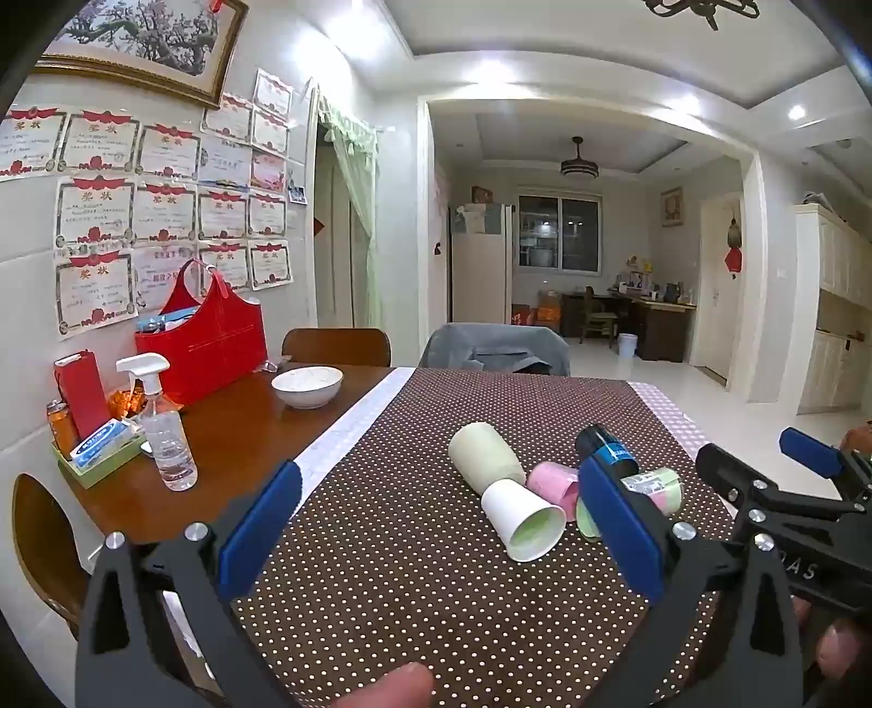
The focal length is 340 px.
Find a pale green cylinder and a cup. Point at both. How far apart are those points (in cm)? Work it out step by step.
Pale green cylinder: pixel (485, 450), depth ≈ 42.3 cm
Cup: pixel (522, 520), depth ≈ 29.3 cm
Offset across the image ≈ 4.5 cm
Depth offset = 42.3 - 29.3 = 13.0 cm
Distance = sqrt(offset across the image^2 + depth offset^2) = sqrt(4.5^2 + 13.0^2) = 13.8 cm
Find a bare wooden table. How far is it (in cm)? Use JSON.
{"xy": [240, 436], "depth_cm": 55.6}
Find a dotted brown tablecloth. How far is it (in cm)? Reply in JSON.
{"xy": [415, 589], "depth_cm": 27.6}
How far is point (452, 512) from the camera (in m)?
0.39
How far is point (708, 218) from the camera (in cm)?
275.1
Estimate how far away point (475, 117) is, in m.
2.70
